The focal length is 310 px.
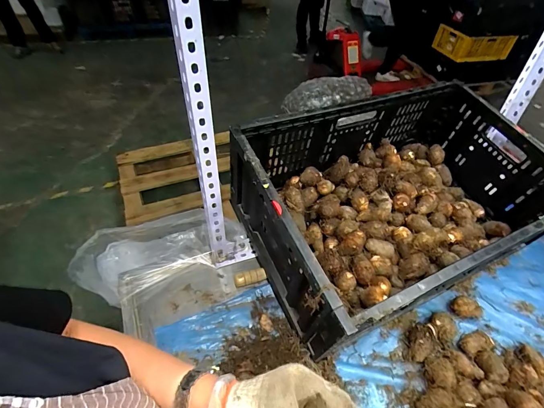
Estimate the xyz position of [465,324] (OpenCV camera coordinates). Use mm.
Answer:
(383, 238, 588)

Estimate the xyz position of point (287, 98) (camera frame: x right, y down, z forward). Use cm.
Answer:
(10.6, -69.8, 201.8)

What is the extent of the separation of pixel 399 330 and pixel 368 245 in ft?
0.566

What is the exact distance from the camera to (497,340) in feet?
1.886

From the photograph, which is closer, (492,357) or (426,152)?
(492,357)

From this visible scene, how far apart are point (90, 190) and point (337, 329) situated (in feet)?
7.107

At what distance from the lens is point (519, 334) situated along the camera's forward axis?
584mm

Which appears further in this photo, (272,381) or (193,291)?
(193,291)

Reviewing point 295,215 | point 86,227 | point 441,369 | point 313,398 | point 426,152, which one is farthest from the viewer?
point 86,227

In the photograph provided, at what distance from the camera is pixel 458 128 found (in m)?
0.744

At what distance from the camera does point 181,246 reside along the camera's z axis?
0.871 m

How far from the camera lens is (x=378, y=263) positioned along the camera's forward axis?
23.34 inches

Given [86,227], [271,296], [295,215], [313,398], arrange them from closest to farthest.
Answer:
[313,398], [271,296], [295,215], [86,227]

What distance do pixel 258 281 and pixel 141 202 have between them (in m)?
1.467

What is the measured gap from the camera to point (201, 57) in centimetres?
37.1

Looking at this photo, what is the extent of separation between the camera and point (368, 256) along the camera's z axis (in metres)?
0.624

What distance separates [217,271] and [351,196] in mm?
344

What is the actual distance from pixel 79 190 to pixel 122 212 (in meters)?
0.432

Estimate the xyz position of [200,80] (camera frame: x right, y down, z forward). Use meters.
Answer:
(-0.091, -0.158, 0.397)

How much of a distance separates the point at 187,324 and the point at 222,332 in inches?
2.72

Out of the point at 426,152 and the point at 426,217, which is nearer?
the point at 426,217

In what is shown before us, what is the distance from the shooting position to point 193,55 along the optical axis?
364 mm

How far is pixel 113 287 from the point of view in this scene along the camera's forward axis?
0.869 metres
